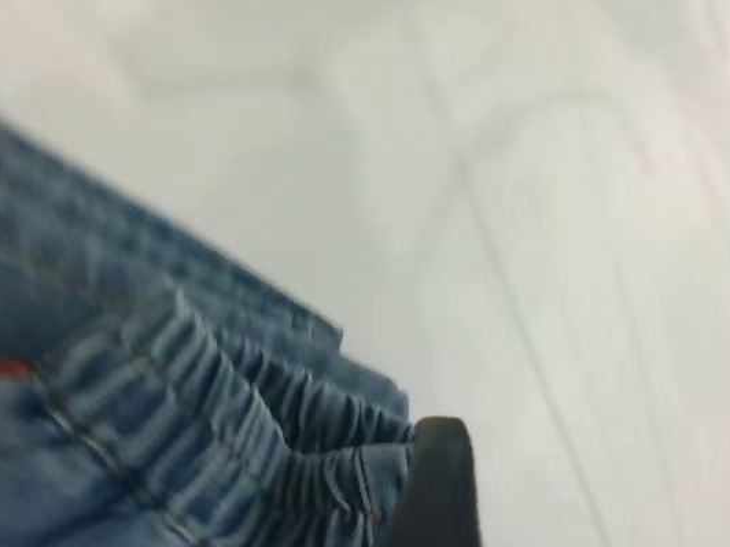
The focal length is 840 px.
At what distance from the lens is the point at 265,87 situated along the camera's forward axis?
1.018ft

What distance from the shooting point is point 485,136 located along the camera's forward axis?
0.363 m

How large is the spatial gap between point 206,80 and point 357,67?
6.6 centimetres

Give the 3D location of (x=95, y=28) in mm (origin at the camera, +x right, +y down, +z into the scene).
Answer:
(-87, -79, 277)

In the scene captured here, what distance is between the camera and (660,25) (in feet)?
1.463

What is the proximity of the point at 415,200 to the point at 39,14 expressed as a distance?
148mm

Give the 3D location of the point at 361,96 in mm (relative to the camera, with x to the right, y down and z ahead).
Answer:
(-1, -70, 333)

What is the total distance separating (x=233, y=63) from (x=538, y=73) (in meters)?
0.153

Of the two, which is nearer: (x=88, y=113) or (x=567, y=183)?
(x=88, y=113)

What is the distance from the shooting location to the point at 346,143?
324 mm

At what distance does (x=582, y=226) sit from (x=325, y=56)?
142 mm

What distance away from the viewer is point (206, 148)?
0.947 ft

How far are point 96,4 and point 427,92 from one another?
0.134 metres

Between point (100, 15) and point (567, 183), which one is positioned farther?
point (567, 183)

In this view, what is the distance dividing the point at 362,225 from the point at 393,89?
62mm

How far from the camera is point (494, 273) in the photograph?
35.0cm

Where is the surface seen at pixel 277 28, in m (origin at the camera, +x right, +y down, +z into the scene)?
(-0.032, -0.092, 0.318)

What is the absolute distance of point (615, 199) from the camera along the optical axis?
401 millimetres

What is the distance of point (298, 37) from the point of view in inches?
12.69

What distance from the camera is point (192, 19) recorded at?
299 mm
